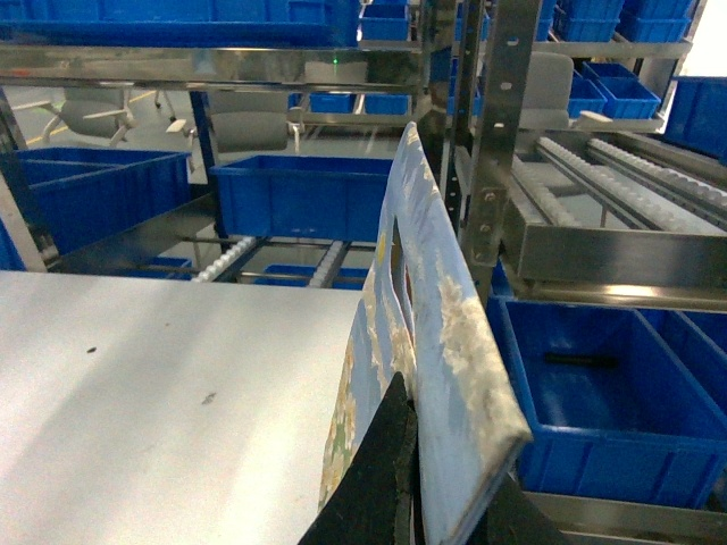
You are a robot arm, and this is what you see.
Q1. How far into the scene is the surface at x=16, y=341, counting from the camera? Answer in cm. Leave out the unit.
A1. 61.7

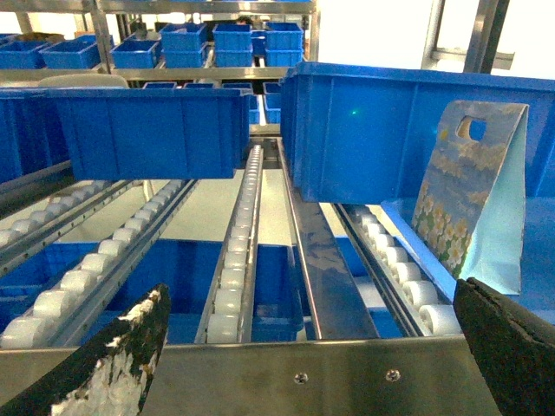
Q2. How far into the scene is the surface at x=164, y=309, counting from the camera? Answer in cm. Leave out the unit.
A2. 9.5

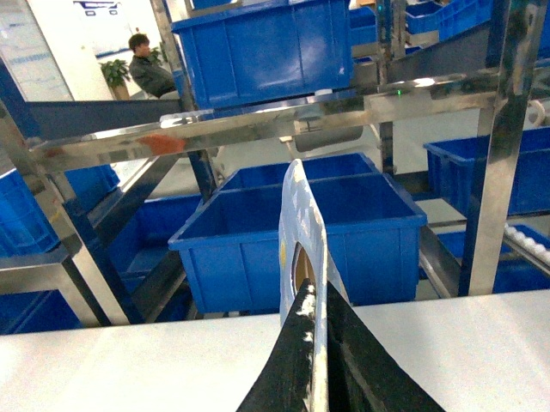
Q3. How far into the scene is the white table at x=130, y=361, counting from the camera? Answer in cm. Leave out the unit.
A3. 57.3

